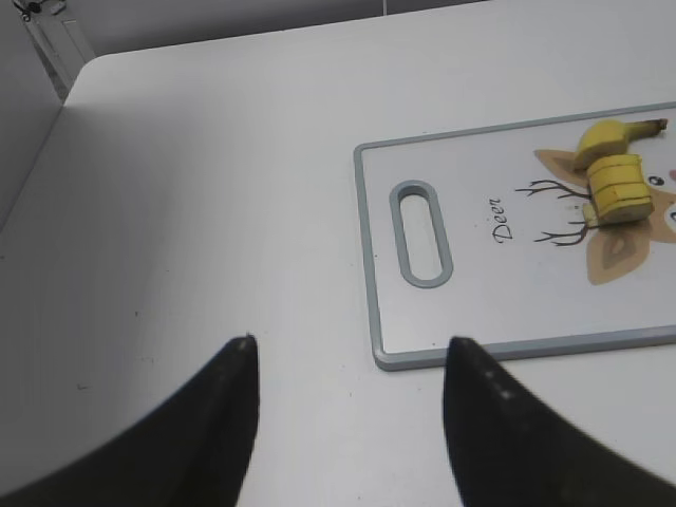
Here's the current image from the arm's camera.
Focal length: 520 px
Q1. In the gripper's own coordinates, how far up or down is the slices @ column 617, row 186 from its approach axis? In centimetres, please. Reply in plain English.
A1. The gripper should go 2.5 cm down.

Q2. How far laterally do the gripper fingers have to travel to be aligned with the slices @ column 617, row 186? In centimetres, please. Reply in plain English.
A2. Around 19.7 cm to the right.

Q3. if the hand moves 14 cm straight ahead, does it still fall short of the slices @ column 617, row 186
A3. Yes.

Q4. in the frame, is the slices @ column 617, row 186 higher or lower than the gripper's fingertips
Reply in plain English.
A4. The slices @ column 617, row 186 is higher in the frame.

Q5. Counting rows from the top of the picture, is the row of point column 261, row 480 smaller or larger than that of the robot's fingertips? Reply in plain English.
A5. The row number is larger for point column 261, row 480.

